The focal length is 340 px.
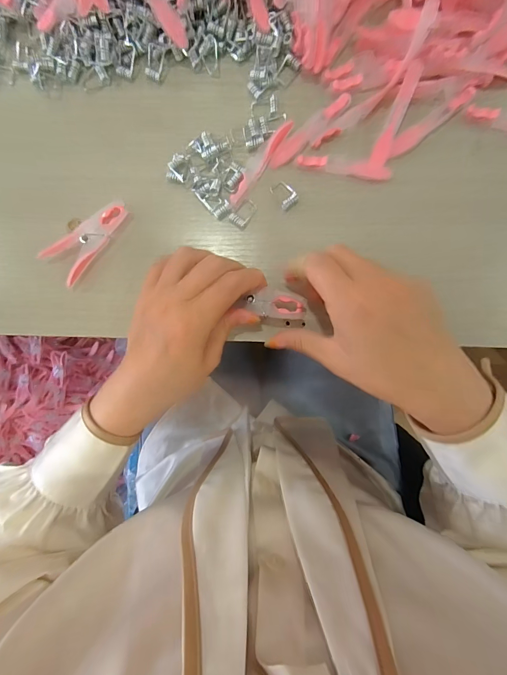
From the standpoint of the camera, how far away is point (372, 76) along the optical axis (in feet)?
0.93

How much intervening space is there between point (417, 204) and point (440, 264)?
0.179ft

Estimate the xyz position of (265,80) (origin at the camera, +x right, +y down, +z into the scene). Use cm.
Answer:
(0.9, -20.7, 28.3)

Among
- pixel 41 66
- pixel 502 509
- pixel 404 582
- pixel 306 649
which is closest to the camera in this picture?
pixel 306 649

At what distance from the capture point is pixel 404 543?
232mm

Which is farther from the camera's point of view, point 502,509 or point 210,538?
point 502,509

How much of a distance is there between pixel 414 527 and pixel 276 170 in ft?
0.98

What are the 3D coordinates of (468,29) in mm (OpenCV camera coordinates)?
(165, -238, 279)

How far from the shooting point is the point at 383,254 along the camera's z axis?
29.9 centimetres

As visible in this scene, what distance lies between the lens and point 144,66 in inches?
11.33

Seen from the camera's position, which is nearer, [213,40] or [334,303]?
[334,303]

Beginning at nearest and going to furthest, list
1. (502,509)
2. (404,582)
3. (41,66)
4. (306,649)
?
(306,649) → (404,582) → (502,509) → (41,66)

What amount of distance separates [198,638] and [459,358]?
22.1 cm

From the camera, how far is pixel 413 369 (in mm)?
214

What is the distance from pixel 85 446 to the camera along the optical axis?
0.25 metres

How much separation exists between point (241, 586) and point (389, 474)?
0.34 metres

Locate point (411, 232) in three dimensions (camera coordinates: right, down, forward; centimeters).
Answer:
(13.4, -8.9, 30.1)

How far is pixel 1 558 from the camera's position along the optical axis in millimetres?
236

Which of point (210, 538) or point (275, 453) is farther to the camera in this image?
point (275, 453)

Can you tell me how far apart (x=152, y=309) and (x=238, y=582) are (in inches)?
7.17

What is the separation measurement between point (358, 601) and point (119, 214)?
0.32 meters

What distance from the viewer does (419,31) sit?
263 millimetres

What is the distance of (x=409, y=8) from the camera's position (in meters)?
0.27
